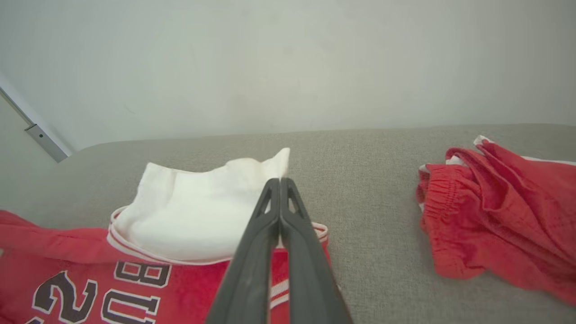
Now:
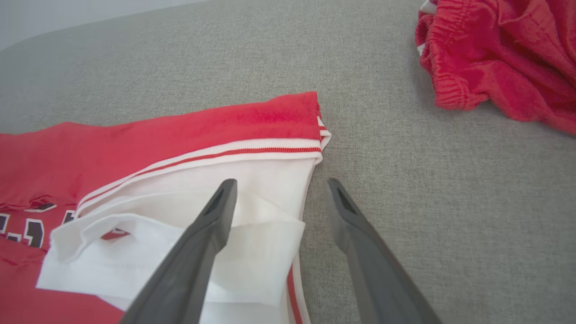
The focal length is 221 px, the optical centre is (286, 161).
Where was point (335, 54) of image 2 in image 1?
[347, 202]
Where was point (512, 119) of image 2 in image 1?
[515, 287]
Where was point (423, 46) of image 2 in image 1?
[423, 204]
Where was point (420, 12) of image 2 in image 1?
[420, 172]
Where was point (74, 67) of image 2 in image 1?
[134, 182]
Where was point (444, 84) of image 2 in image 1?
[440, 258]
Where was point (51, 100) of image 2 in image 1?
[107, 210]
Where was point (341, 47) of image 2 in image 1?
[352, 195]
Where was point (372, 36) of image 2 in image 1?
[379, 187]
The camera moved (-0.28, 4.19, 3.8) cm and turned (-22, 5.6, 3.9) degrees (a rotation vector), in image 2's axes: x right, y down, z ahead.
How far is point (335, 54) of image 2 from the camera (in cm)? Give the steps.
Same point in image 1: (347, 202)
Lens distortion: small
With the camera's turn undone = (347, 202) rotated by (22, -5.6, -3.9) degrees = (324, 113)
Disparity in y = 113 − 54 = 59 px
Pixels from centre = 113 − 161 = -48 px
Depth = (focal length × move down − pixels from centre × move ahead) / disparity = (221 × 4.19 − (-48) × 3.8) / 59 = (925.99 − (-182.4)) / 59 = 1108.39 / 59 = 18.8 cm
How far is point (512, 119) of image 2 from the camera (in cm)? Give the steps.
Same point in image 1: (515, 287)
Lens distortion: too large to triangulate
Depth ≈ 13.7 cm
